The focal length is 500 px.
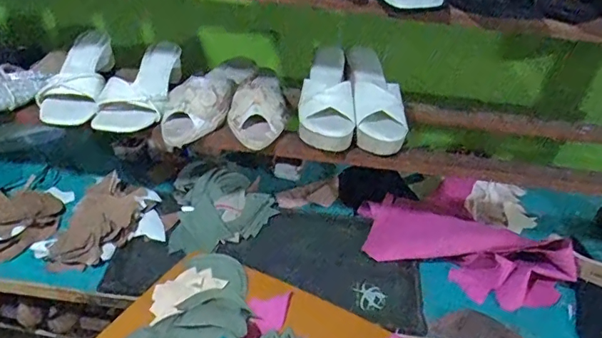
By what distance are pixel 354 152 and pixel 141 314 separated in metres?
0.390

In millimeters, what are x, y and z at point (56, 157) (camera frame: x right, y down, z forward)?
(-539, -26, 1103)

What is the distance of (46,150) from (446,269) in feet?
2.872

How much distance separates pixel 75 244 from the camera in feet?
2.984

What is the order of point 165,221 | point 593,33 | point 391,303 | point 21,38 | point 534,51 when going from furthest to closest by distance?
point 21,38 > point 165,221 > point 391,303 > point 534,51 > point 593,33

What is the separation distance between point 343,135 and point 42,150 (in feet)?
2.338

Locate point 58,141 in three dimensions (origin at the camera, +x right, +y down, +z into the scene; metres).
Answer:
(-0.535, -0.060, 1.101)

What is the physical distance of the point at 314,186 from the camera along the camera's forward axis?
44.88 inches

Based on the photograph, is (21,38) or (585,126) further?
(21,38)

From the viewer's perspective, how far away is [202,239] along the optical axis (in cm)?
93.7

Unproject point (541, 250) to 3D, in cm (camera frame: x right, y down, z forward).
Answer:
(41.6, 14.1, 86.3)

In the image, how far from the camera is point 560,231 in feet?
3.628

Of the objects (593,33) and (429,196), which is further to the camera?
(429,196)

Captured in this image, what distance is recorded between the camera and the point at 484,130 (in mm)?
915

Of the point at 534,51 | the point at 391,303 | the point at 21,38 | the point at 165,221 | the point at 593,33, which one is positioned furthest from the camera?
the point at 21,38

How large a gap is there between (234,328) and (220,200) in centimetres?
38.8

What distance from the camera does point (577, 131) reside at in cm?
89.2

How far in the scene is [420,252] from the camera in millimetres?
931

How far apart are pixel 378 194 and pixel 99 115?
0.604m

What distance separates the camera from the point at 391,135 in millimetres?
774

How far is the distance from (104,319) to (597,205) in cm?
104.5

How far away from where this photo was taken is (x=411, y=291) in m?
0.887
